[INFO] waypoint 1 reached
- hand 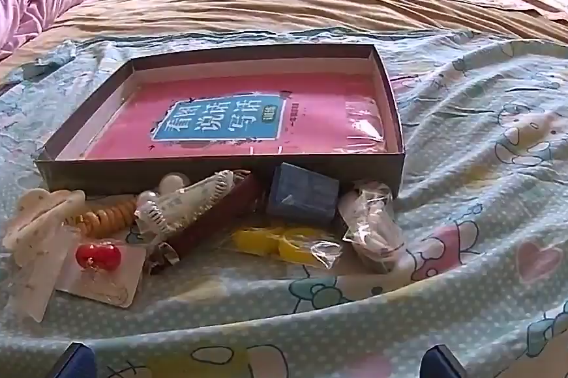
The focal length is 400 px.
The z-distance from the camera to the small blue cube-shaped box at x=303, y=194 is 10.0 in.
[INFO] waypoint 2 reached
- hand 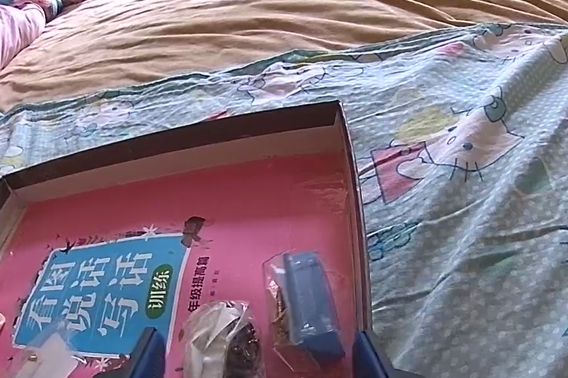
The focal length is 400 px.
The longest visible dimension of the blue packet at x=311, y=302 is 1.8 in.
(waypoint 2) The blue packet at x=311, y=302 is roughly 1.0 in across.
